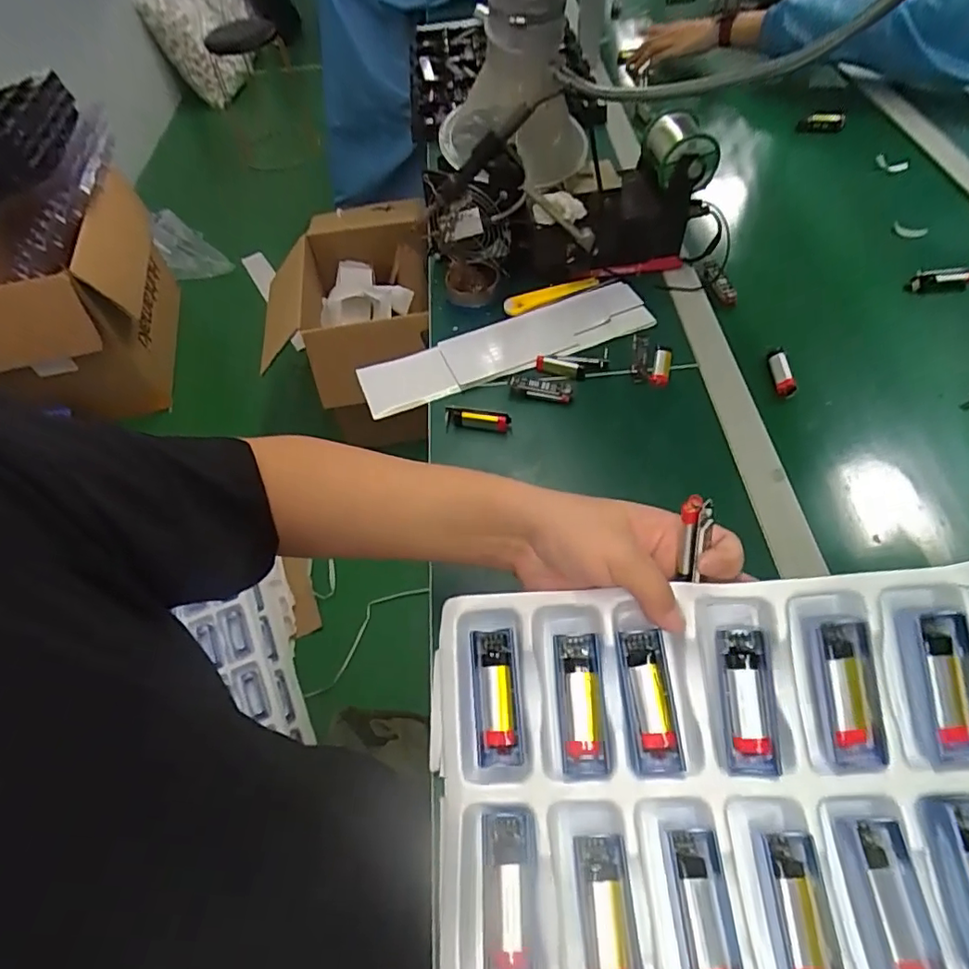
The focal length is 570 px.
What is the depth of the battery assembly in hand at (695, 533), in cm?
33.4
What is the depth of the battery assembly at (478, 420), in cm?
57.9
